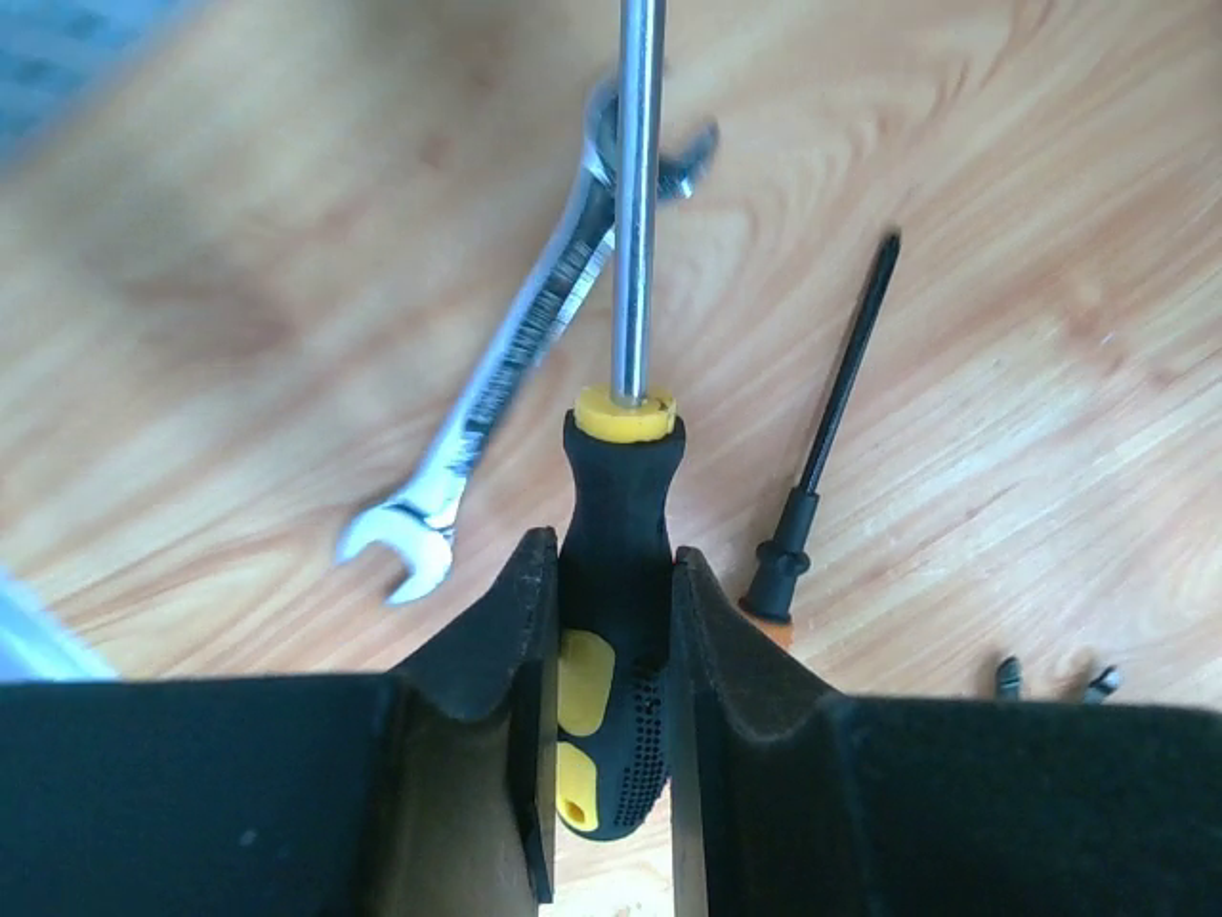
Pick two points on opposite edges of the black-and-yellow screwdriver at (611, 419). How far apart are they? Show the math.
Actual size ≈ 1.9 cm
Endpoints: (568, 418), (681, 421)
Apparent size = √((681 − 568)² + (421 − 418)²) = 113 px
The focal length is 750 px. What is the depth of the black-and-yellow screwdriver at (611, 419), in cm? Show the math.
Depth = focal length × actual size / apparent size = 750 × 1.9 / 113 = 12.6 cm
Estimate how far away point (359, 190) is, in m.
0.198
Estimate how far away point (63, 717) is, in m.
0.033
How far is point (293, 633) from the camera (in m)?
0.236
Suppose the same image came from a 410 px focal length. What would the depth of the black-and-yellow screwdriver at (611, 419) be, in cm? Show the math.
Depth = focal length × actual size / apparent size = 410 × 1.9 / 113 = 6.9 cm
